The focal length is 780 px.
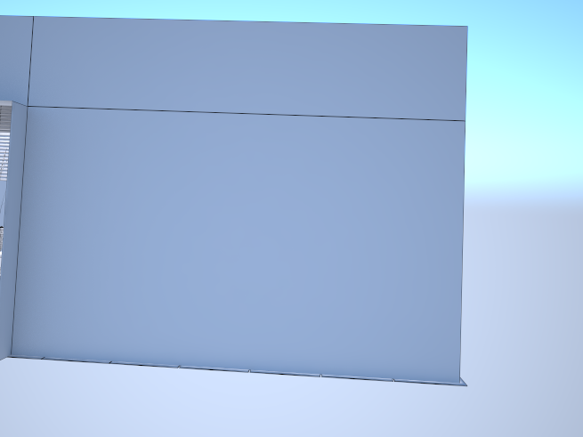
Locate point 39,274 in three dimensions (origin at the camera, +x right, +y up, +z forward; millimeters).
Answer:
(-2243, -502, 6954)

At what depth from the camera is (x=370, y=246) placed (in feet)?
22.5

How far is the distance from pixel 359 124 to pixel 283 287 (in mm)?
1562

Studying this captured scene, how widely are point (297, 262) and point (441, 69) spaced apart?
209 cm

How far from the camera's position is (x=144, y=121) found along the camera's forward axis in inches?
272

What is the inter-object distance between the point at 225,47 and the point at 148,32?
0.72 metres

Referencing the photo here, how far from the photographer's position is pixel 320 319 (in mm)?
6880

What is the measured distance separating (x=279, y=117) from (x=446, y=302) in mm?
2124

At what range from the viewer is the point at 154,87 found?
690 cm

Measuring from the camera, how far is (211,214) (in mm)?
6902

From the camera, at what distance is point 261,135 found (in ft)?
22.6

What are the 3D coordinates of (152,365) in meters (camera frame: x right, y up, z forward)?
(-1.20, -1.26, 6.87)

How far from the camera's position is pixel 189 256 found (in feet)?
22.7

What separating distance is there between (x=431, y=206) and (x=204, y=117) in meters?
2.13

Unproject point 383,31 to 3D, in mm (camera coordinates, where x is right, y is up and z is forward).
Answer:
(809, 1641, 6833)

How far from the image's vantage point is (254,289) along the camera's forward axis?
6895mm

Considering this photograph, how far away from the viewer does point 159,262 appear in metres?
6.92

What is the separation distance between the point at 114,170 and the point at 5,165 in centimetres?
726
